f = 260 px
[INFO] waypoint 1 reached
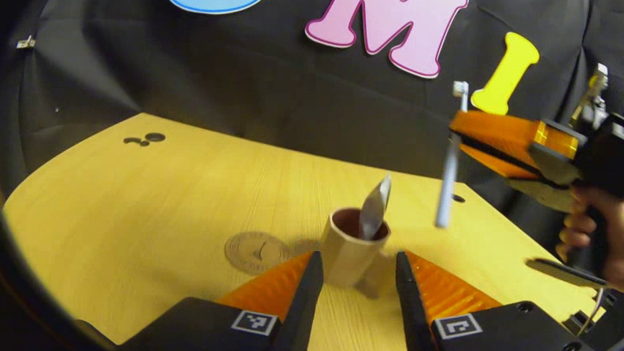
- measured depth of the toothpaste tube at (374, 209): 10.6 inches
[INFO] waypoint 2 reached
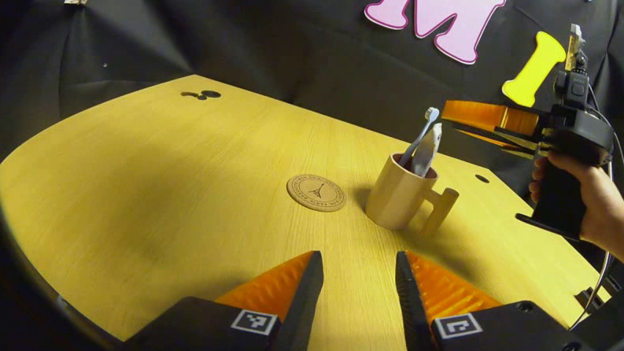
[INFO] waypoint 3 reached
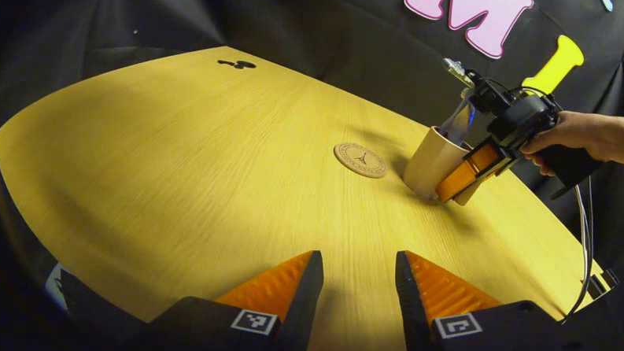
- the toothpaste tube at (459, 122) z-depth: 13.1 inches
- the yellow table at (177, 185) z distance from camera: 8.3 inches
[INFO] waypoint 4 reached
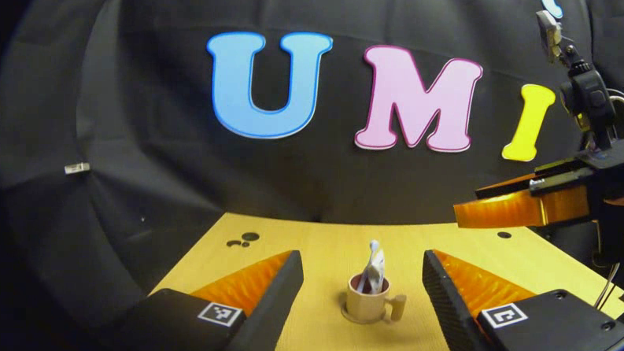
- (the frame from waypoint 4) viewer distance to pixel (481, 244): 26.0 inches
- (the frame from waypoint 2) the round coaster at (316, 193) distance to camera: 14.6 inches
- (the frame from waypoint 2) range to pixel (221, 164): 14.3 inches
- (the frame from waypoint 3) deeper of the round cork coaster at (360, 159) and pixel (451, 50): pixel (451, 50)
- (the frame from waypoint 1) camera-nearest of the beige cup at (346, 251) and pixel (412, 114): the beige cup at (346, 251)
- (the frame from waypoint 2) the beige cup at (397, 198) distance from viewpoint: 12.8 inches
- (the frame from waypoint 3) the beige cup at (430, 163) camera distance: 13.4 inches
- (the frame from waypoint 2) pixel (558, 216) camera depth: 5.5 inches
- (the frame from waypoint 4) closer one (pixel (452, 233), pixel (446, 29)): pixel (446, 29)
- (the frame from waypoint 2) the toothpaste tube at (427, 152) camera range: 11.9 inches
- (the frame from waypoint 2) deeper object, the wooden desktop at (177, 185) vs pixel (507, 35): pixel (507, 35)
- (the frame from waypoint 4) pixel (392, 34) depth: 20.8 inches
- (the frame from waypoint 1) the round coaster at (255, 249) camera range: 13.3 inches
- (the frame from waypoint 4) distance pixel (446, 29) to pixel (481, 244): 30.3 inches
